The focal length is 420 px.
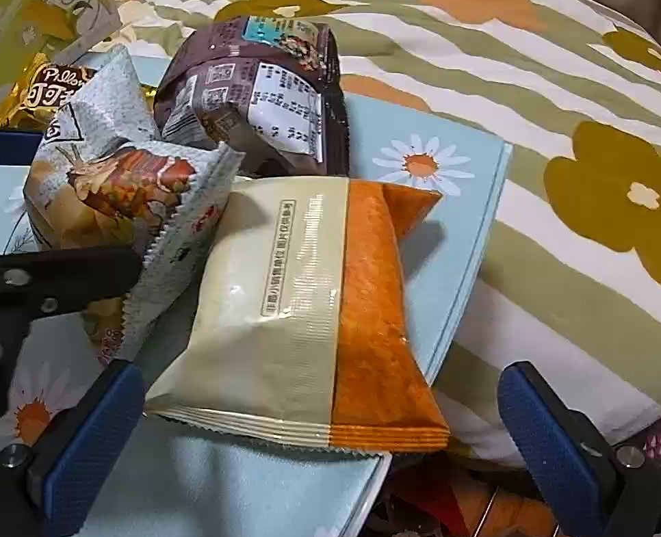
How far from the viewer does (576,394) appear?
375mm

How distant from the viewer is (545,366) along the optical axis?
0.38 metres

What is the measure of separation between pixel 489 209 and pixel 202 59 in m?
0.16

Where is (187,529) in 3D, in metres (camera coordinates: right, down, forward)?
(-0.052, 0.099, 0.129)

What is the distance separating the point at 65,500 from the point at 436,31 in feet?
2.54

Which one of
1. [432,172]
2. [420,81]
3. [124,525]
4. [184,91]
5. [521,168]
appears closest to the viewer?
[124,525]

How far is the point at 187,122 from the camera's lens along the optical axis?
16.6 centimetres

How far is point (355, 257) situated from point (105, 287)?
0.08 metres

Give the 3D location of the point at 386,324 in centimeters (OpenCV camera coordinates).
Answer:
(1.7, 1.7, 12.3)

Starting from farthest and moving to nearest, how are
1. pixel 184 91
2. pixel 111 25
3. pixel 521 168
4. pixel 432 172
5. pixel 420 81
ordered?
1. pixel 420 81
2. pixel 521 168
3. pixel 111 25
4. pixel 432 172
5. pixel 184 91

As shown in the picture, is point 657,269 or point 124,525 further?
point 657,269

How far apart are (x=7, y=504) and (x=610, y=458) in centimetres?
11.7

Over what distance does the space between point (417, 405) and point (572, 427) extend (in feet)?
0.18

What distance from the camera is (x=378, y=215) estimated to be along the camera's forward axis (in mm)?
141

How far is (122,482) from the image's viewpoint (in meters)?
0.14

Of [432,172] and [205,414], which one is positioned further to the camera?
[432,172]

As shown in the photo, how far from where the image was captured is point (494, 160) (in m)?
0.23

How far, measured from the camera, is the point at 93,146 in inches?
5.56

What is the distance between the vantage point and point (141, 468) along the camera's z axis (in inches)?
5.58

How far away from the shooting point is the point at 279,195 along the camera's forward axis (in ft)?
0.47

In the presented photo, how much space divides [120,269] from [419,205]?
115 mm

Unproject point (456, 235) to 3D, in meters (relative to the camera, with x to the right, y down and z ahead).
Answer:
(0.061, -0.015, 0.197)
